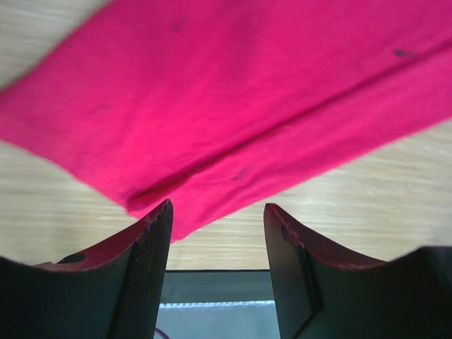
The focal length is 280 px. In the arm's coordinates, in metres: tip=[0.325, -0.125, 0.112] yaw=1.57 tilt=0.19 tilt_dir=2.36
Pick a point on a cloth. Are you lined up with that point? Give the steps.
Cloth: pixel (203, 104)
Where the gripper would land: (205, 114)
Offset right in the image: about -0.002 m
Offset up in the image: about 0.010 m
Image right, in the arm's axes = (cos(yaw), sin(yaw)) = (cos(1.57), sin(1.57)) = (0.001, 1.000)
Image up, in the arm's axes = (-sin(yaw), cos(yaw)) = (-1.000, 0.001)
Move = offset right * image right + offset up * image up = -0.002 * (0.001, 1.000) + 0.010 * (-1.000, 0.001) = (-0.010, -0.002) m
New position = tip + move = (0.325, -0.125) + (-0.010, -0.002) = (0.315, -0.127) m
Distance to move = sqrt((-0.010)^2 + (-0.002)^2) = 0.010 m
Lined up (within 0.02 m)? 0.010 < 0.02, so yes
